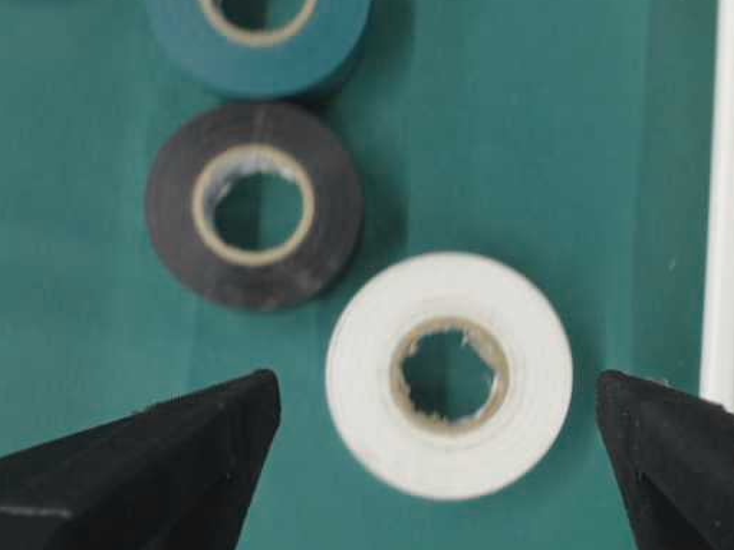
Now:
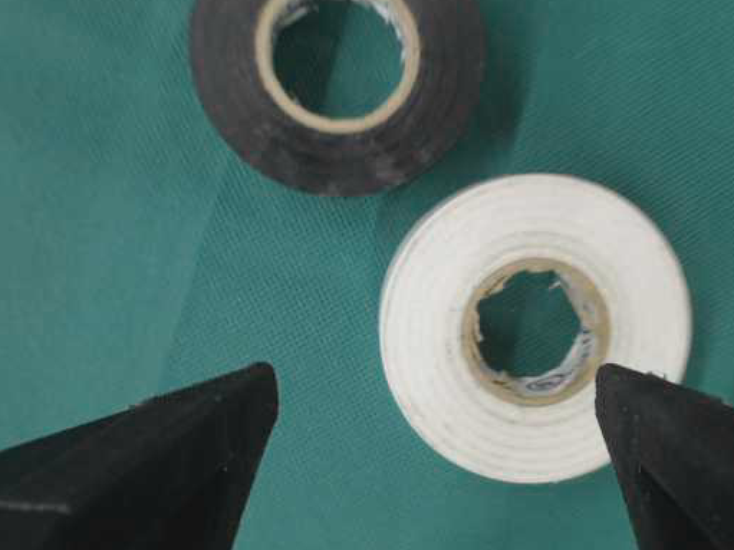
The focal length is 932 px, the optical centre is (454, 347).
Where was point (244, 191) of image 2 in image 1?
[212, 325]
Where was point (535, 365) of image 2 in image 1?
[465, 408]
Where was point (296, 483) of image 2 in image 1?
[297, 545]
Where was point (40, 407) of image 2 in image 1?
hidden
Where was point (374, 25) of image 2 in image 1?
[281, 184]
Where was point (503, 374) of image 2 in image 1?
[434, 415]
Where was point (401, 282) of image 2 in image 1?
[336, 359]
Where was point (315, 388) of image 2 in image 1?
[296, 465]
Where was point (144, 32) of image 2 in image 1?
[118, 227]
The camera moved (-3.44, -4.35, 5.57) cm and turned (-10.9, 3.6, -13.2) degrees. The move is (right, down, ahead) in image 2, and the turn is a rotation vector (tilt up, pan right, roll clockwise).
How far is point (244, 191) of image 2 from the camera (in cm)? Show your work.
Match in image 1: (212, 325)
Lens distortion: small
Without the rotation = (212, 325) rotated by (10.9, -3.6, 13.2) degrees = (174, 79)
Disparity in y = 79 - 191 = -112 px
Pixels from centre = 79 - 347 = -268 px
Depth = (focal length * move down - pixels from centre * move ahead) / disparity = (932 * (-4.35) - (-268) * 5.57) / (-112) = (-4054.2 - (-1492.76)) / (-112) = -2561.44 / (-112) = 22.9 cm
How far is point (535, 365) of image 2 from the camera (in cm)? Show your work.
Match in image 1: (465, 408)
Lens distortion: small
Without the rotation = (465, 408) rotated by (10.9, -3.6, 13.2) degrees = (413, 226)
Disparity in y = 226 - 365 = -139 px
Pixels from centre = 226 - 347 = -121 px
Depth = (focal length * move down - pixels from centre * move ahead) / disparity = (932 * (-4.35) - (-121) * 5.57) / (-139) = (-4054.2 - (-673.97)) / (-139) = -3380.23 / (-139) = 24.3 cm
